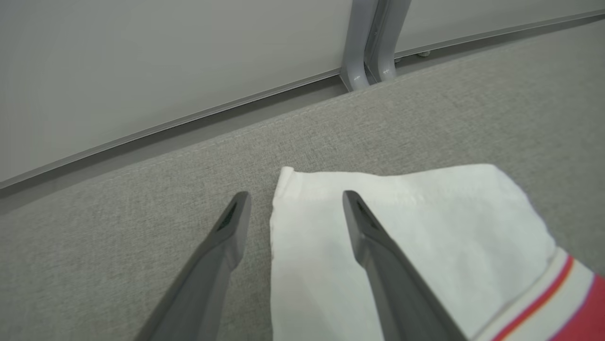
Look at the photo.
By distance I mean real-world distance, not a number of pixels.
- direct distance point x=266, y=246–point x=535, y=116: 192 millimeters
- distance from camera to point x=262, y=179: 147 millimeters
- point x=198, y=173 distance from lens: 153 millimeters
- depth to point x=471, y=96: 161 millimeters
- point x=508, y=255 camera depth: 113 millimeters
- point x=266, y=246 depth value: 130 millimeters
